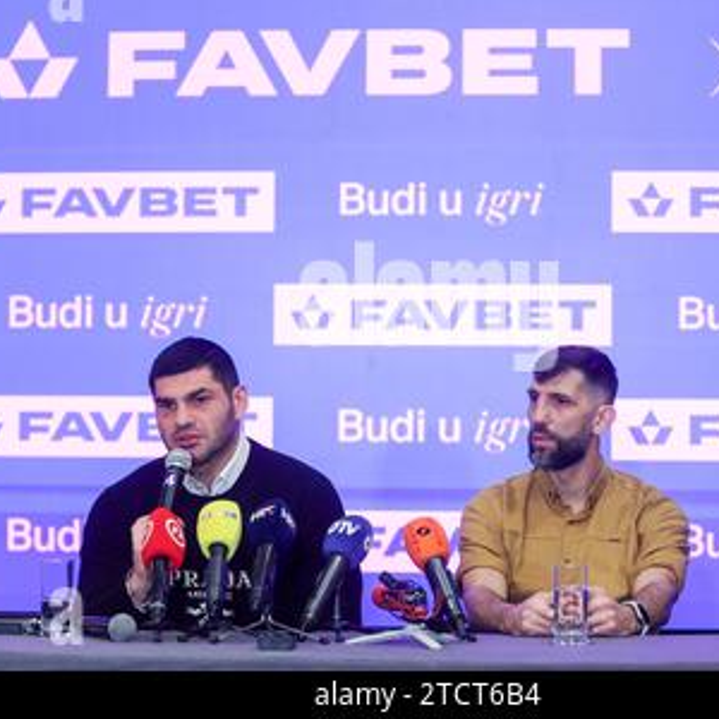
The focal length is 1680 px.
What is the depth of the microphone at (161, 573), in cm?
377.0
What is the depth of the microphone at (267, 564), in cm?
382.4
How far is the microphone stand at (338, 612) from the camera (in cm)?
379.4
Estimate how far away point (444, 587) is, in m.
3.81
